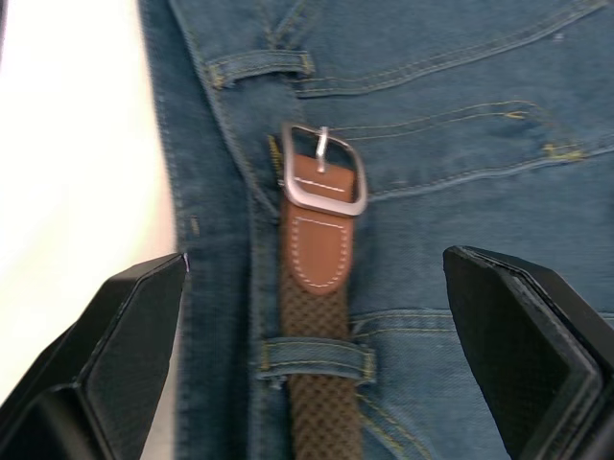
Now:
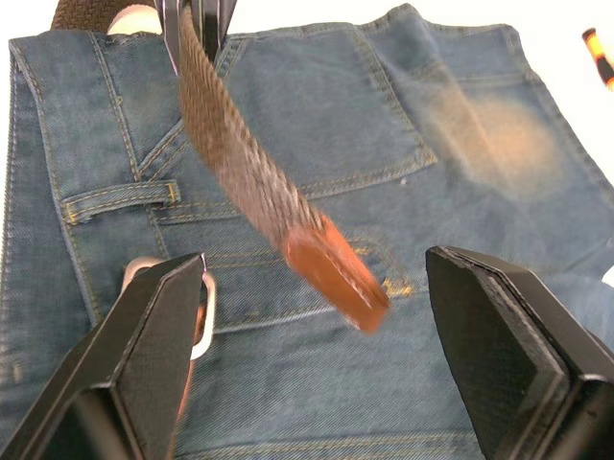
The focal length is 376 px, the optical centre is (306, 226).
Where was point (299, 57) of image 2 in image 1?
out of view
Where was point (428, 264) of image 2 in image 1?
on the gripper
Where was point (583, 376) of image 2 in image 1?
on the gripper
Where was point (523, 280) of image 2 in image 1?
on the gripper
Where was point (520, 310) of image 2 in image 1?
on the gripper
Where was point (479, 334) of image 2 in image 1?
on the gripper
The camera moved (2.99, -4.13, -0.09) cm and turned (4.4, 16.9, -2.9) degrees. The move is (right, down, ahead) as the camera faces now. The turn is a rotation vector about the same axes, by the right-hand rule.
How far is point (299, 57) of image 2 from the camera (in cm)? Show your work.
In image 1: out of view, so can't triangulate
Depth by eye ≈ 27.0 cm
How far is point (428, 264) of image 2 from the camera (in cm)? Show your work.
In image 1: it moves with the camera, so can't triangulate
Depth by eye ≈ 10.3 cm
